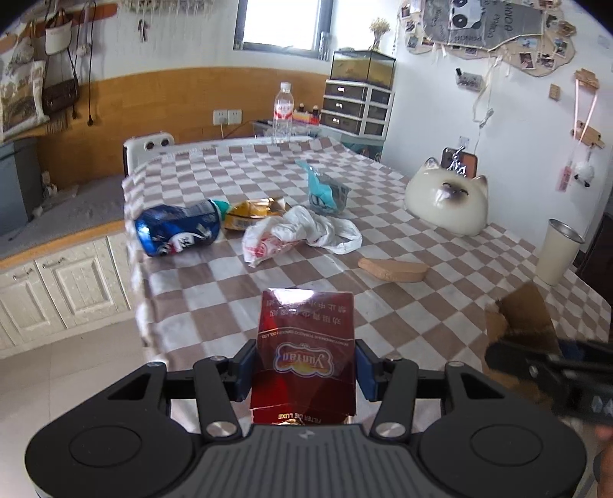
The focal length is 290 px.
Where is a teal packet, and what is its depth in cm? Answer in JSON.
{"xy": [328, 194], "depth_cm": 40.6}
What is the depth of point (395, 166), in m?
1.392
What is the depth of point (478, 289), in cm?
33.8
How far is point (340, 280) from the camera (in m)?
0.322
